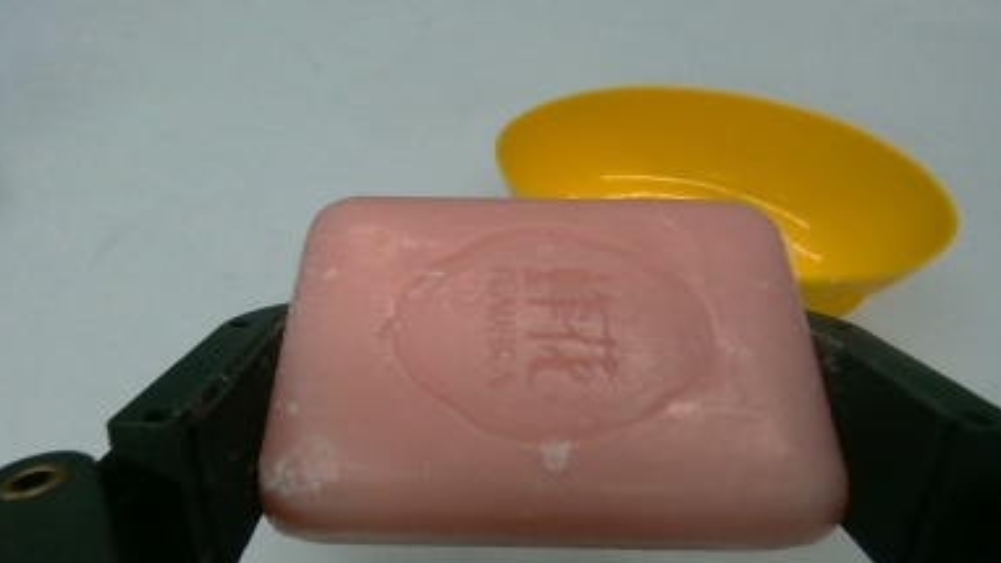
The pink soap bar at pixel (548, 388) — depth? I'd say 7.1cm.
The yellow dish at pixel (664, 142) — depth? I'd say 19.6cm.
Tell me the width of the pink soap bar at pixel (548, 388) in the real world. It measures about 4.7cm.
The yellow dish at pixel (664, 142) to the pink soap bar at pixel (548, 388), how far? Best guess: 15.2cm.
